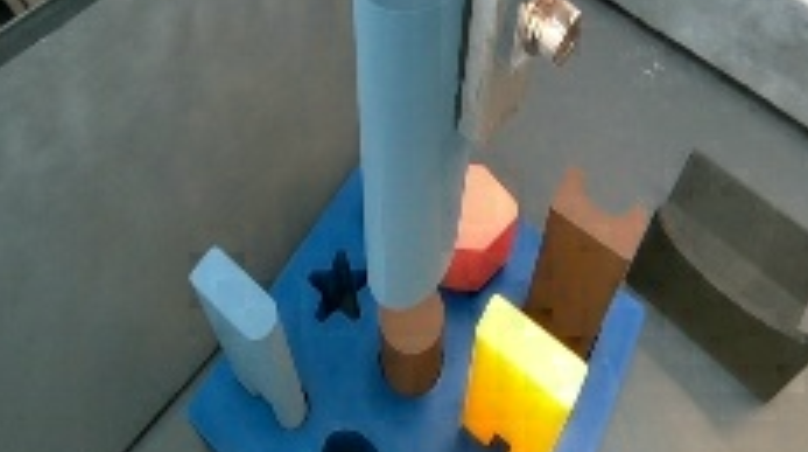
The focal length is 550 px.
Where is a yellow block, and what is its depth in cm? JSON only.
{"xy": [522, 390], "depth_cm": 27.3}
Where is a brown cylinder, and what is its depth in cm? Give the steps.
Pixel: (410, 338)
Endpoints: (383, 343), (442, 343)
Apparent span = 442 - 383 = 59 px
Physical span: about 3.6 cm
Distance = focal length * physical span / apparent span = 550 * 3.6 / 59 = 33.6 cm
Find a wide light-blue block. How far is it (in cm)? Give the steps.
Pixel: (243, 317)
Endpoints: (211, 250), (299, 426)
Apparent span = sqrt((299 - 211)^2 + (426 - 250)^2) = 197 px
Physical span: about 10.9 cm
Distance = focal length * physical span / apparent span = 550 * 10.9 / 197 = 30.4 cm
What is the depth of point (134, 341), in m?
0.39
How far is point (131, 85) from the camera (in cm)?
38.9
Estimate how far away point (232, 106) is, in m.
0.43
